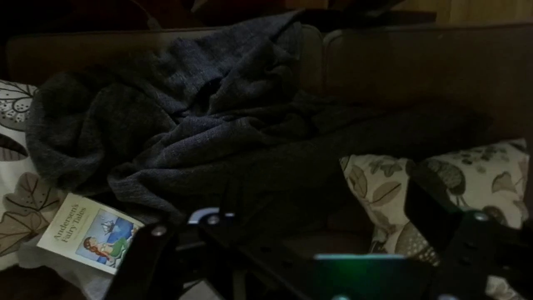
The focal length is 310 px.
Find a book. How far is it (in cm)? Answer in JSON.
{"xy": [91, 230], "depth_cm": 66.1}
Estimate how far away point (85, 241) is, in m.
0.651
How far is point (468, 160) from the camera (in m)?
0.647
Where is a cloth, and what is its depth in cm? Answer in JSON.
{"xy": [180, 129], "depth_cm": 67.8}
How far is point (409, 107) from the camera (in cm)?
77.4
